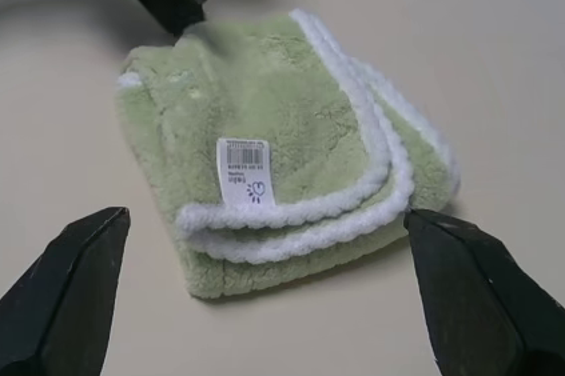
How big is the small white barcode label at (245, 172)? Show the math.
Actual size ≈ 3.0 cm
Opposite edges: (242, 138), (248, 205)
Size in pixels = √((248 − 242)² + (205 − 138)²) = 67 px
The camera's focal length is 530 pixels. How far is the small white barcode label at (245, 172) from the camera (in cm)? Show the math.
Depth = focal length × actual size ÷ size in pixels = 530 × 3.0 ÷ 67 = 23.7 cm
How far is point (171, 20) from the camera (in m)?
0.337
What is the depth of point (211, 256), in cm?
22.2
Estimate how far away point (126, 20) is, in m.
0.369
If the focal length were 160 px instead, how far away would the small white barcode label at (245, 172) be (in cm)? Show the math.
Depth = focal length × actual size ÷ size in pixels = 160 × 3.0 ÷ 67 = 7.2 cm
